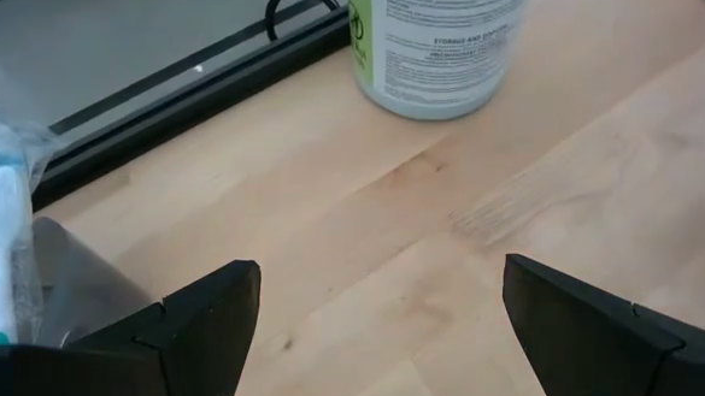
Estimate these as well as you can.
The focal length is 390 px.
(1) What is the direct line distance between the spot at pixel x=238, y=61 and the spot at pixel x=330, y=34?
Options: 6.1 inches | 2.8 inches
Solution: 2.8 inches
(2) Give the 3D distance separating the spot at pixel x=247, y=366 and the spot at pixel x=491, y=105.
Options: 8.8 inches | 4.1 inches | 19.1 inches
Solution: 8.8 inches
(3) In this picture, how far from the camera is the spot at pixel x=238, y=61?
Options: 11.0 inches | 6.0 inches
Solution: 11.0 inches
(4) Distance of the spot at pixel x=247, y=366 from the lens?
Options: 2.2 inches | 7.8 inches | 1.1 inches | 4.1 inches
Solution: 7.8 inches
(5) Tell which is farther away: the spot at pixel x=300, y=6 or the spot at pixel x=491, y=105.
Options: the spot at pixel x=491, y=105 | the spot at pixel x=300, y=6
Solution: the spot at pixel x=300, y=6
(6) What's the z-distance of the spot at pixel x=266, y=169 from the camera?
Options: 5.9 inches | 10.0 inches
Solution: 10.0 inches
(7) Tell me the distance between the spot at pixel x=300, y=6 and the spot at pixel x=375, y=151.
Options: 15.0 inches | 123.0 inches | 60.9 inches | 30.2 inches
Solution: 60.9 inches
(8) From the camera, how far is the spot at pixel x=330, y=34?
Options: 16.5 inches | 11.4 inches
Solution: 11.4 inches
